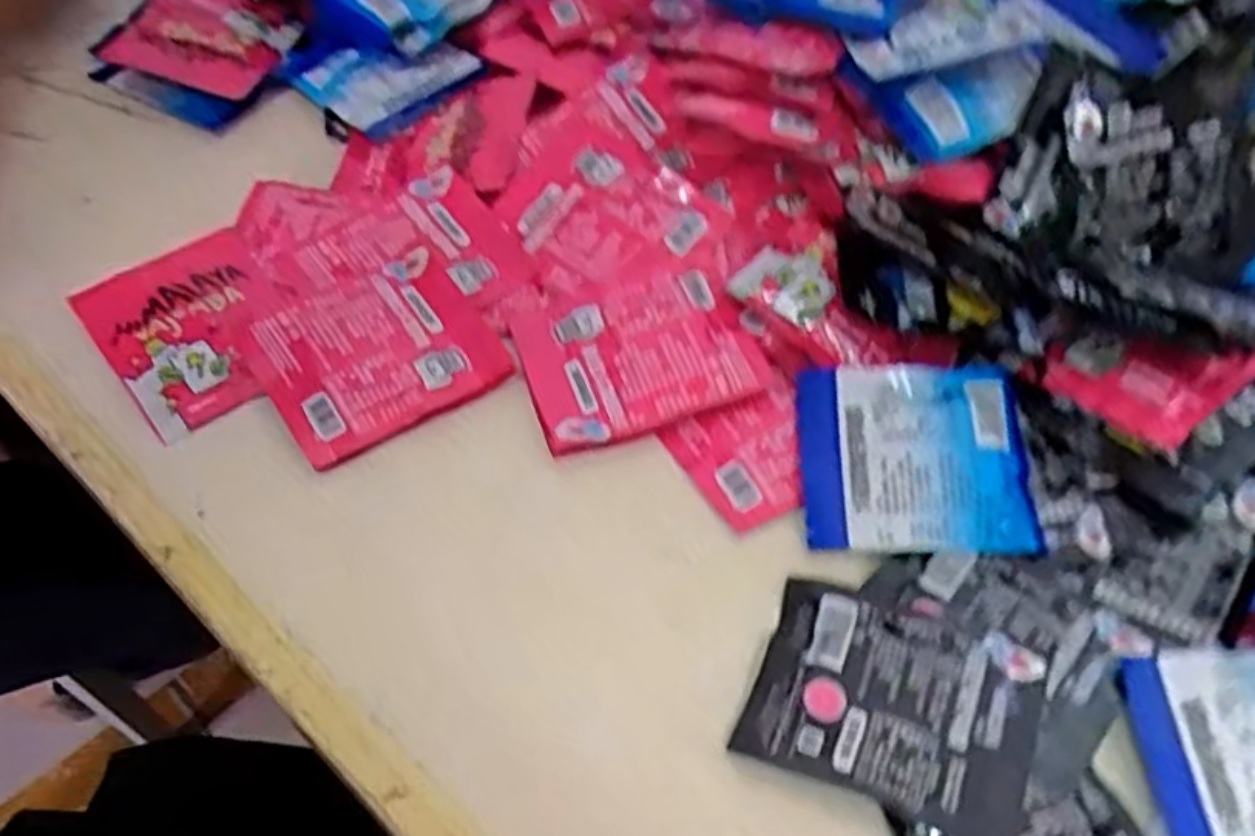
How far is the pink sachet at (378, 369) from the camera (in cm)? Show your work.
Edges: (267, 398), (468, 300)
True span ≈ 10.8 cm
Span in the image = √((468 - 267)² + (398 - 300)²) = 224 px
Focal length ≈ 940 px
Depth = focal length · true span / span in the image = 940 · 10.8 / 224 = 45.3 cm
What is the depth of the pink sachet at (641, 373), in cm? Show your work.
Edges: (533, 407), (758, 343)
True span ≈ 11.4 cm
Span in the image = √((758 - 533)² + (407 - 343)²) = 234 px
Depth = focal length · true span / span in the image = 940 · 11.4 / 234 = 45.8 cm
